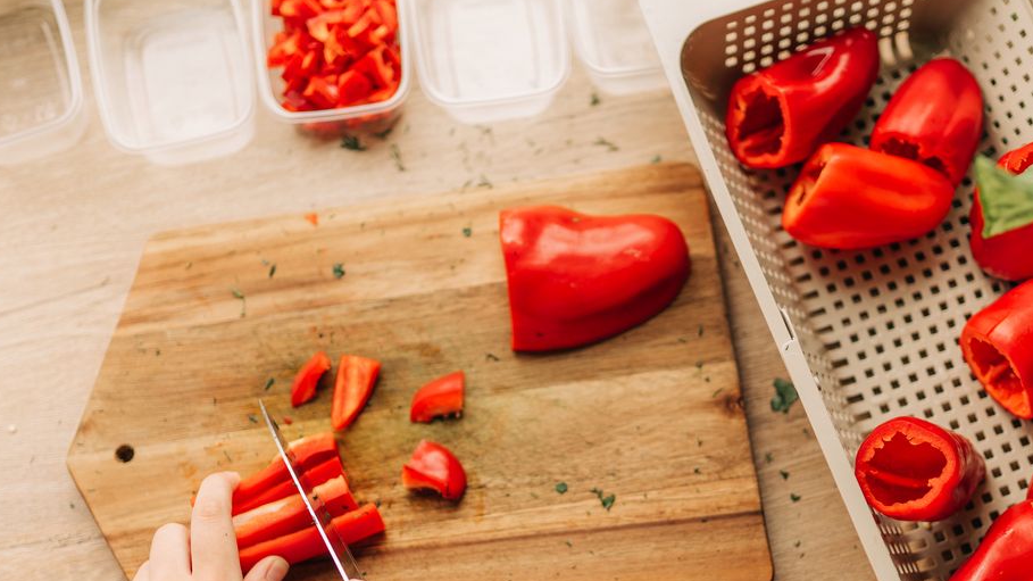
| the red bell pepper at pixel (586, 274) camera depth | 68.7 cm. |
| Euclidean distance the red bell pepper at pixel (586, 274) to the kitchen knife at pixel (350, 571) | 19.6 cm. |
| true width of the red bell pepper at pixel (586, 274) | 6.7 cm. |
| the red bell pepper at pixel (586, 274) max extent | 9.6 cm. |
